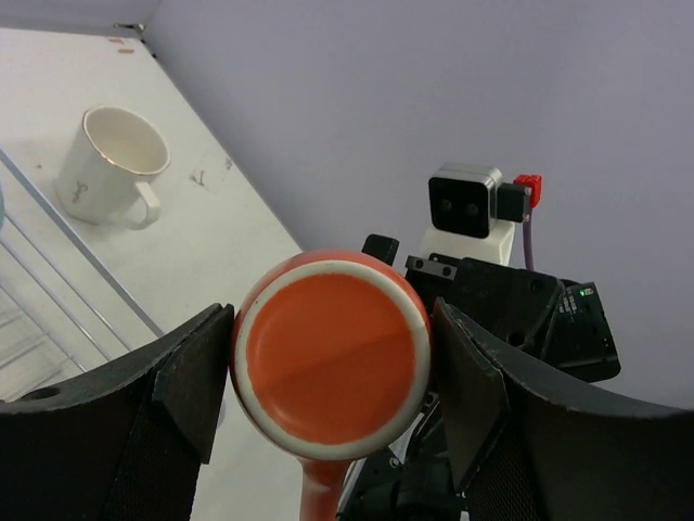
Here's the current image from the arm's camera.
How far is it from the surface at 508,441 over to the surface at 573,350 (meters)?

~0.223 meters

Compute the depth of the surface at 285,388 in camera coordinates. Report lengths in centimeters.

~12.2 centimeters

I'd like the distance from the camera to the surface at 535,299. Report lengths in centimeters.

~23.0 centimeters

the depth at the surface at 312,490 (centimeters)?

~13.4 centimeters

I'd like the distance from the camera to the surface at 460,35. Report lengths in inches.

~21.9 inches

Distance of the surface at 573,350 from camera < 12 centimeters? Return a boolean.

false

